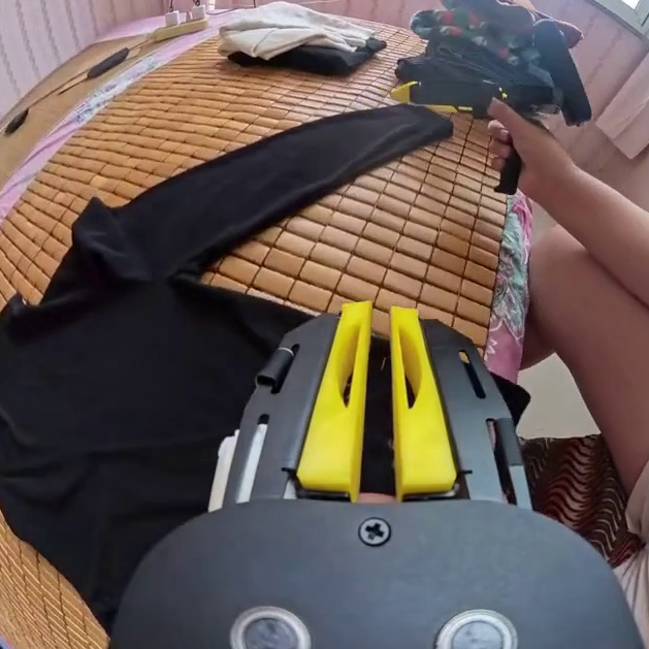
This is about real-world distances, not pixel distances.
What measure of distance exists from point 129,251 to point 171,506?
0.249m

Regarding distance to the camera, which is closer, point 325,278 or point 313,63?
point 325,278

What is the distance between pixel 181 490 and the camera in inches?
7.81

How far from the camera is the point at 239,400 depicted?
230 millimetres

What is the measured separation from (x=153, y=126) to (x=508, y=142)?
52.0 cm

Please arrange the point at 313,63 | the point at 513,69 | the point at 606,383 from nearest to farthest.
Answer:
1. the point at 606,383
2. the point at 513,69
3. the point at 313,63

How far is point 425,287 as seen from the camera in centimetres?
26.5

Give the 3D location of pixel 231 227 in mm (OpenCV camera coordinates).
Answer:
(-98, -97, 285)

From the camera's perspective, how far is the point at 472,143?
34.5 centimetres

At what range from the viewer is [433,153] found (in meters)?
0.336

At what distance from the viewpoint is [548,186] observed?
0.688 ft

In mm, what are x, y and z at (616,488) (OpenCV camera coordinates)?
(327, 209, 195)

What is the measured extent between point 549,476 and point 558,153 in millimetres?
425

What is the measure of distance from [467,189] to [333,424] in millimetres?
355

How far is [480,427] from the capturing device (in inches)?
2.62

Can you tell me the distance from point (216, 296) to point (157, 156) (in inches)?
10.63

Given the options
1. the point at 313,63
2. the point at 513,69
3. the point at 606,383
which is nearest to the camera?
the point at 606,383

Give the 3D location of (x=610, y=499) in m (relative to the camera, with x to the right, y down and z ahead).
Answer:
(0.315, 0.219, 0.193)

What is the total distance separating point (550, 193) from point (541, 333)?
0.171 metres

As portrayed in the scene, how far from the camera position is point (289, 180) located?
309mm

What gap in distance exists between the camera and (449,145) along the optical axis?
1.120 feet

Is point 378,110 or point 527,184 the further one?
point 378,110
